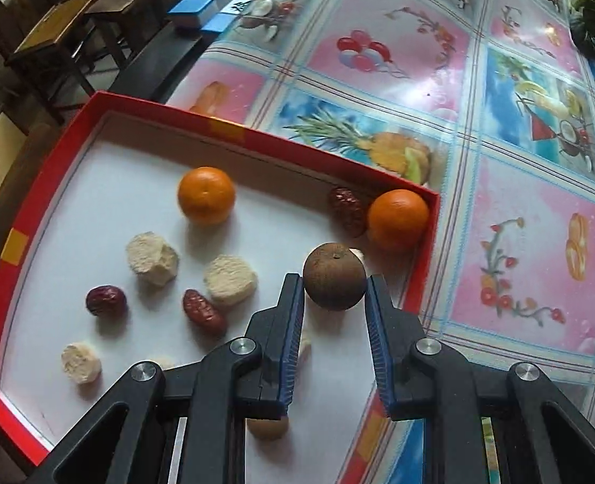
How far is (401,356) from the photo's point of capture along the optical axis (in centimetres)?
7.9

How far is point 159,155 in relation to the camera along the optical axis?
0.697ft

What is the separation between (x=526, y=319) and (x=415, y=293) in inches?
3.48

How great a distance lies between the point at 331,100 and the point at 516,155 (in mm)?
151

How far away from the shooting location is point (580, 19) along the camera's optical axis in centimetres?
22.6

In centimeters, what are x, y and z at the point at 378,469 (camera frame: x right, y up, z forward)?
(4.2, -13.3, 15.2)

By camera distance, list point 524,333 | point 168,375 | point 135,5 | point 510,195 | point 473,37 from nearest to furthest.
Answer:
1. point 168,375
2. point 524,333
3. point 510,195
4. point 473,37
5. point 135,5

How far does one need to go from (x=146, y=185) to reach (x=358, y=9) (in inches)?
8.88

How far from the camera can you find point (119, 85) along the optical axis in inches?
9.97

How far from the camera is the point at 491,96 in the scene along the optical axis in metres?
0.23

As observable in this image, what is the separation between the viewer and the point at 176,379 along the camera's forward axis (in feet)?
0.25

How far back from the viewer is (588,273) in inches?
6.77

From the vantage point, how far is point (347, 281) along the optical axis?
0.384 ft

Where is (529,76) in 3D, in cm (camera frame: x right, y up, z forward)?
(22.4, 15.8, 23.0)

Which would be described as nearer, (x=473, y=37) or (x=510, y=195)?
(x=510, y=195)

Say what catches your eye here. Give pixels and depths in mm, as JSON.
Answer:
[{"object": "red-rimmed white tray", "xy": [252, 139], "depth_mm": 193}, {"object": "brown longan", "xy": [334, 275], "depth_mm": 117}]

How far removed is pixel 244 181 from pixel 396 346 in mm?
151

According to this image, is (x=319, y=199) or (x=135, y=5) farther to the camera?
(x=135, y=5)
